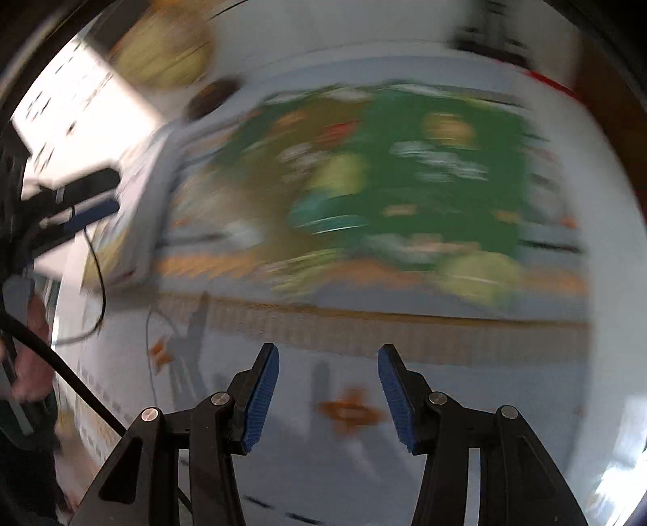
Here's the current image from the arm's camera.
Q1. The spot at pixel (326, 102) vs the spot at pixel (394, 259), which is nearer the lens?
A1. Should be the spot at pixel (394, 259).

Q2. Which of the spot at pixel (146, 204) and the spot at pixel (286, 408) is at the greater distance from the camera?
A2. I think the spot at pixel (146, 204).

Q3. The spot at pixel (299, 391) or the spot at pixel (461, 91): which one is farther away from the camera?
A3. I'd go with the spot at pixel (461, 91).

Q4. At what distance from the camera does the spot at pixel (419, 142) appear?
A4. Approximately 17.2 cm.

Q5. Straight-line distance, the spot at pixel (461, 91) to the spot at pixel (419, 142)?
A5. I get 12.6 cm.

